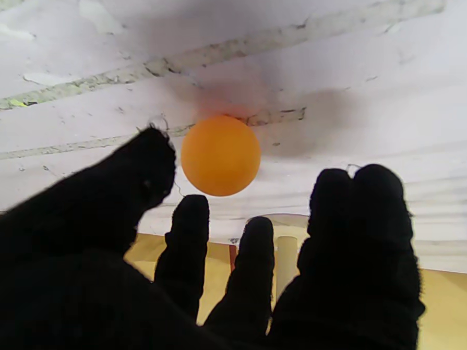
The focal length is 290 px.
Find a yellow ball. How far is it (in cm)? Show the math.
Pixel: (221, 152)
Edge pixels: (220, 116), (220, 195)
Size in pixels = 195 - 116 = 79 px
True size: about 3.8 cm
Depth = focal length * true size / size in pixels = 290 * 3.8 / 79 = 13.9 cm
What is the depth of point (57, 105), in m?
0.157
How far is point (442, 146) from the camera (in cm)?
15.1
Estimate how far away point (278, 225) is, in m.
0.276
